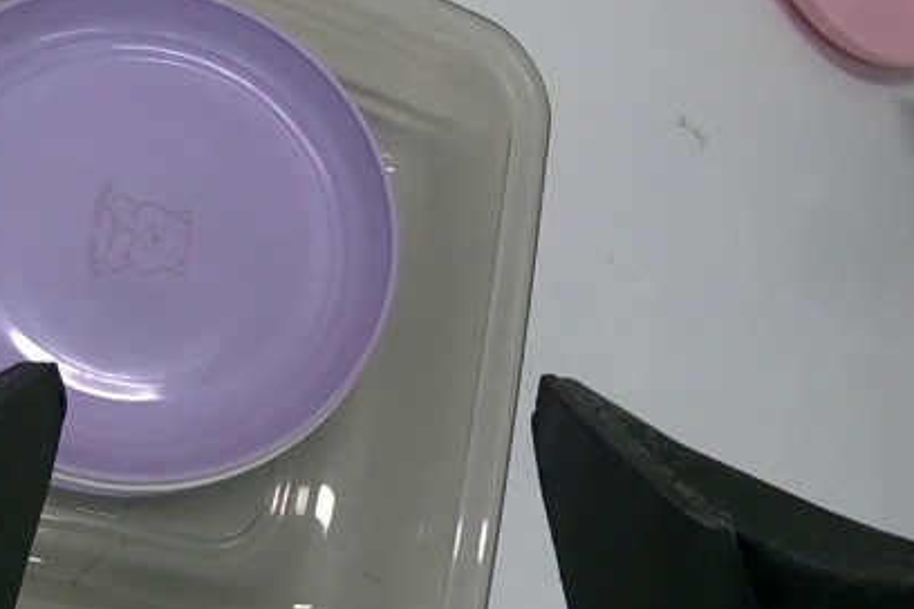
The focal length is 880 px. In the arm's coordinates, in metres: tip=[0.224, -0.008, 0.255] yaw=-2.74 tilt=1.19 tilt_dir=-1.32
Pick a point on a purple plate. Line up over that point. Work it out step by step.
Purple plate: pixel (119, 186)
Where the gripper would land: (129, 464)
Error right in the image ≈ -0.009 m
Error up in the image ≈ 0.106 m
Image right, in the arm's axes = (cos(yaw), sin(yaw)) = (cos(-2.74), sin(-2.74)) = (-0.920, -0.391)
Image up, in the arm's axes = (-sin(yaw), cos(yaw)) = (0.391, -0.920)
Move = error right × image right + error up × image up = -0.009 × (-0.920, -0.391) + 0.106 × (0.391, -0.920) = (0.050, -0.094) m
Target = tip + move = (0.224, -0.008) + (0.050, -0.094) = (0.274, -0.102) m
Length of the move = √(0.050² + (-0.094)²) = 0.106 m
Already lined up (within 0.02 m)? 0.106 ≥ 0.02, so no
